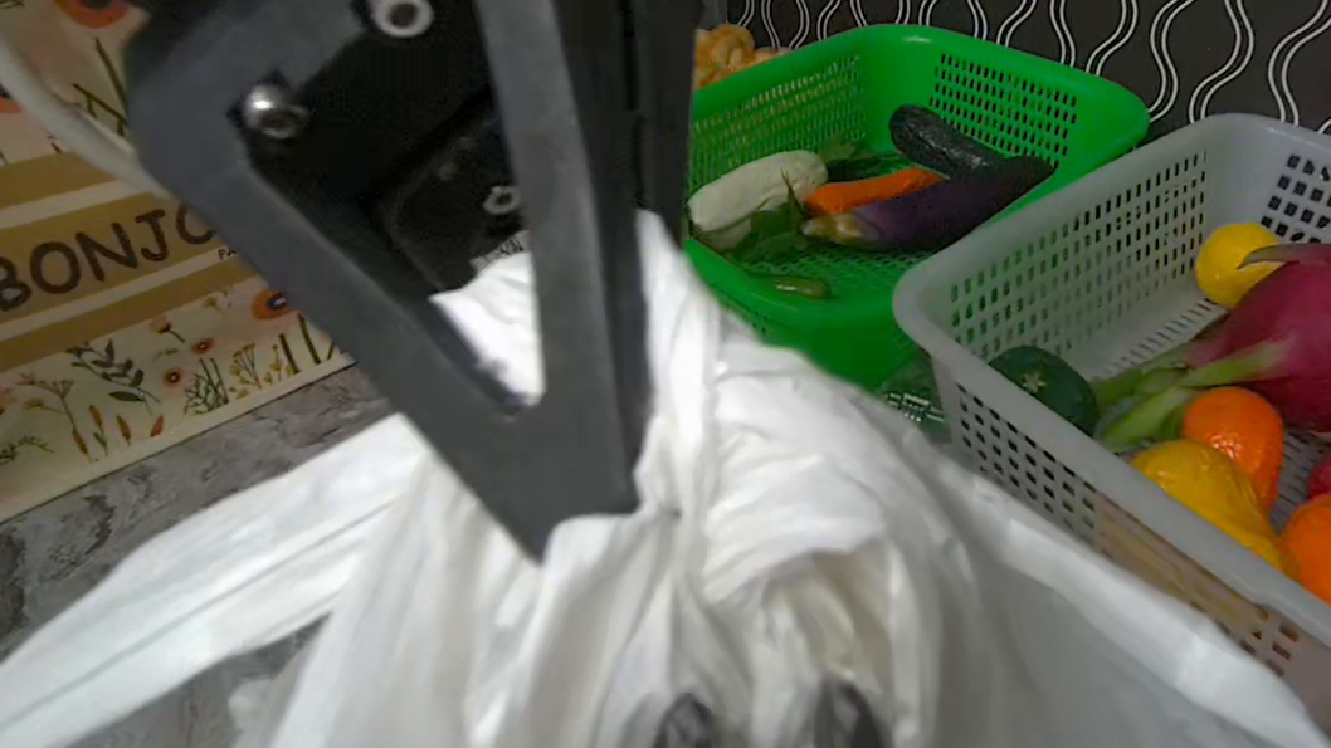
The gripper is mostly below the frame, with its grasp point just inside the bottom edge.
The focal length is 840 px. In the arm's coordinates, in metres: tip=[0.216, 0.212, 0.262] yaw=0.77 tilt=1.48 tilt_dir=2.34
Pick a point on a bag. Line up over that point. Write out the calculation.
Bag: at (740, 602)
Where the gripper would land: (759, 739)
Offset right in the picture ≈ -0.003 m
Offset up in the picture ≈ 0.006 m
Picture right, in the arm's axes = (cos(yaw), sin(yaw)) = (cos(0.77), sin(0.77)) = (0.718, 0.696)
Picture up, in the arm's axes = (-sin(yaw), cos(yaw)) = (-0.696, 0.718)
Move = offset right × picture right + offset up × picture up = -0.003 × (0.718, 0.696) + 0.006 × (-0.696, 0.718) = (-0.006, 0.002) m
Target = tip + move = (0.216, 0.212) + (-0.006, 0.002) = (0.210, 0.214) m
Length of the move = √((-0.006)² + 0.002²) = 0.006 m
Already lined up (within 0.02 m)? 0.006 < 0.02, so yes
